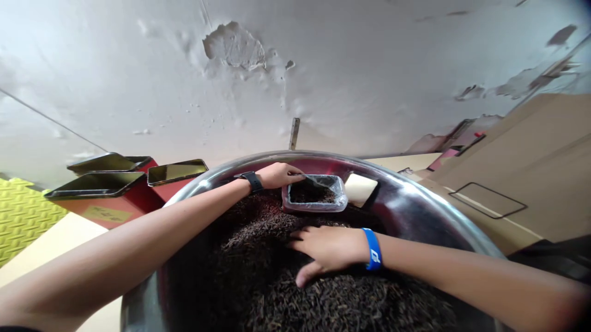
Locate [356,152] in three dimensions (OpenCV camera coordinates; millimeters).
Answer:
(410, -107, 874)

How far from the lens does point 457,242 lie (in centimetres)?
26.2

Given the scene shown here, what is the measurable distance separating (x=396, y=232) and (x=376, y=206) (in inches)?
3.69

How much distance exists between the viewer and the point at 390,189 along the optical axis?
1.361 feet

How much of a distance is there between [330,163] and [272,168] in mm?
265

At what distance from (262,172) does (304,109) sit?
1.406 ft

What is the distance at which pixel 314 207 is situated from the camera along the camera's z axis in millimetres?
305

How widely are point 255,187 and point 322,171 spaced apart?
0.319 metres

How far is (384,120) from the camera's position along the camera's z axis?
0.757 meters

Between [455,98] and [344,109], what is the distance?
0.601 meters

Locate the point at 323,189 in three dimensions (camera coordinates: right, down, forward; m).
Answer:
(0.089, 0.080, 0.368)

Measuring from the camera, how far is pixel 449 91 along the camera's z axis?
2.217 ft

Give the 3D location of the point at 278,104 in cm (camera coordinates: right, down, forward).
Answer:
(-3.8, -29.5, 52.5)

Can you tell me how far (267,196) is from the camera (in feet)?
1.588

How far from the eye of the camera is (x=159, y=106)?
0.445 m

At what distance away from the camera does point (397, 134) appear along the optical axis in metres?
0.858

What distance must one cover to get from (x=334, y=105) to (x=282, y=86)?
248mm

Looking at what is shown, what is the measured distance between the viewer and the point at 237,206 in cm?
41.9
